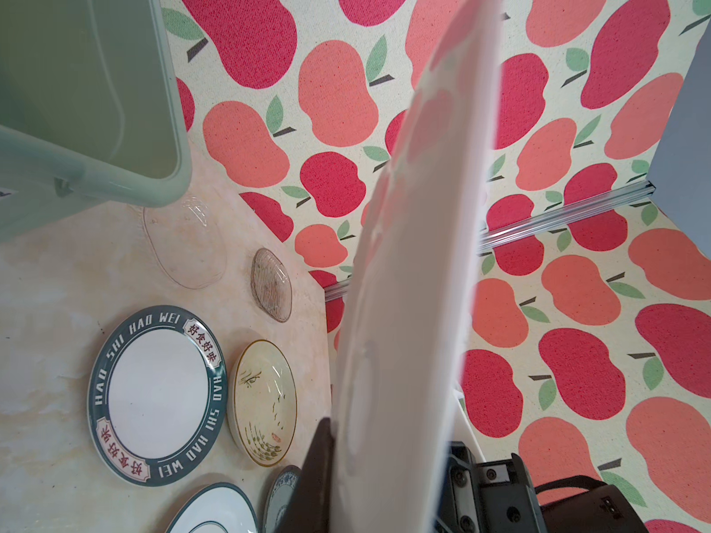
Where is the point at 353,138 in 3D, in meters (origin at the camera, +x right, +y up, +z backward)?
(-0.006, 0.249, -0.615)

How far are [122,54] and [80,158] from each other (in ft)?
0.456

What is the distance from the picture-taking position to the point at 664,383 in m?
0.638

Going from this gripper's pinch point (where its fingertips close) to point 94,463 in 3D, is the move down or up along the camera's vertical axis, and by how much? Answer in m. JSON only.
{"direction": "down", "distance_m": 0.117}

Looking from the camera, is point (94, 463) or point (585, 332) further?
point (585, 332)

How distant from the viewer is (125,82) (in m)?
0.214

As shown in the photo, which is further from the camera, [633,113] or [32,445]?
[633,113]

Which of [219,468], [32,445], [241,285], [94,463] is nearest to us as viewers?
[32,445]

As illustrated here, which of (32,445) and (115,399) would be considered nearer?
(32,445)

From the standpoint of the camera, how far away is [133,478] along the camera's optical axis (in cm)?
27.6

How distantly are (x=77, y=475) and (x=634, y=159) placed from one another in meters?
1.156

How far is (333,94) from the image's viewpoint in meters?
0.540

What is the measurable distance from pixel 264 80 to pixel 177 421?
1.625 feet

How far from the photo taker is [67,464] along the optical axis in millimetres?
246

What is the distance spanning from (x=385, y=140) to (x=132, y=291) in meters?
0.518

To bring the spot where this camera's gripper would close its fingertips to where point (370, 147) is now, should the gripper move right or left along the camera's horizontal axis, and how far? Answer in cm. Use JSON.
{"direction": "right", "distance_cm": 3.5}

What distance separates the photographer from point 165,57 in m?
0.214

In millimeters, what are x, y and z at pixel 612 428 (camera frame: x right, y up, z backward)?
(522, -308, -632)

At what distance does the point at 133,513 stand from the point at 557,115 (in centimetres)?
91.7

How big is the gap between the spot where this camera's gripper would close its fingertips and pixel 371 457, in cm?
3.4

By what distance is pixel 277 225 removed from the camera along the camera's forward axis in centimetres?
76.1

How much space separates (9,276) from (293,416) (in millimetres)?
438

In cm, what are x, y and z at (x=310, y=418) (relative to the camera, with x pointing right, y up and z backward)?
(-10.1, -31.4, -66.4)

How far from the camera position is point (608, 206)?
2.758 feet

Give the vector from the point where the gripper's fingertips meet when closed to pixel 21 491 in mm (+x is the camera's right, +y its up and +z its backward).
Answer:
(-246, -108, -121)

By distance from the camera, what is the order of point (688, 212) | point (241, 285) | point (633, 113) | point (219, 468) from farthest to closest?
point (688, 212), point (633, 113), point (241, 285), point (219, 468)

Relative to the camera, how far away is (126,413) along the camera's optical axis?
29.4 centimetres
